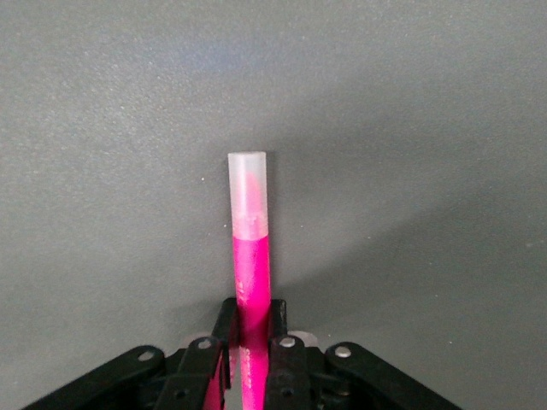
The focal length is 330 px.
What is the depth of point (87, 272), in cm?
15.3
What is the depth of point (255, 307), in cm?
14.6
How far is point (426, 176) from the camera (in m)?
0.147
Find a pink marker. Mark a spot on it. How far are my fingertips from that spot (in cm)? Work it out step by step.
Where the fingertips would meet: at (255, 333), depth ≈ 16.4 cm
Pink marker: at (248, 166), depth ≈ 13.4 cm
Forward = object depth - fingertip depth = 13.4 - 16.4 = -3.0 cm
Right of the fingertips ≈ -0.1 cm
Down from the fingertips ≈ -7.9 cm
Distance = √(forward² + right² + down²) = √((-3.0)² + (-0.1)² + (-7.9)²) = 8.5 cm
